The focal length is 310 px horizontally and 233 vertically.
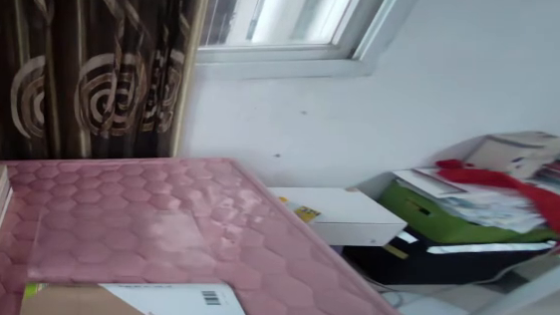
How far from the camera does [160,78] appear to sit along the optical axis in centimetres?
75.6

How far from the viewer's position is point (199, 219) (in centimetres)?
65.1

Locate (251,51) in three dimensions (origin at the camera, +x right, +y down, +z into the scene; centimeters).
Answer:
(-7.0, -39.4, 103.6)

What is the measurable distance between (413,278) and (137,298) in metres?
1.39

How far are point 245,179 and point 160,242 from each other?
13.79 inches

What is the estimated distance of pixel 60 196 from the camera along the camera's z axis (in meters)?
0.57

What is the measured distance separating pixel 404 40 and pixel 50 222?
1096mm

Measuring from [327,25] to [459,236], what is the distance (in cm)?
101.4

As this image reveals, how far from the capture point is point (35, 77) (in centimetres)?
56.2

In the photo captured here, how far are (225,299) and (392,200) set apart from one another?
125.3 centimetres

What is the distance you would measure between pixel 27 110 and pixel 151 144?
0.36 m

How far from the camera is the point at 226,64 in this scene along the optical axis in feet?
3.28

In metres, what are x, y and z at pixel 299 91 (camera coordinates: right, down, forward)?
(0.048, -0.256, 1.166)

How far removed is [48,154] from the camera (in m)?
0.74

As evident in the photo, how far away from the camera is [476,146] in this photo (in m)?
1.71

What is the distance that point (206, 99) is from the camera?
1.01m

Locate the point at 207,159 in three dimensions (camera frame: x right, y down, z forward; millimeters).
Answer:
(-158, 3, 913)

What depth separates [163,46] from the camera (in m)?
0.71
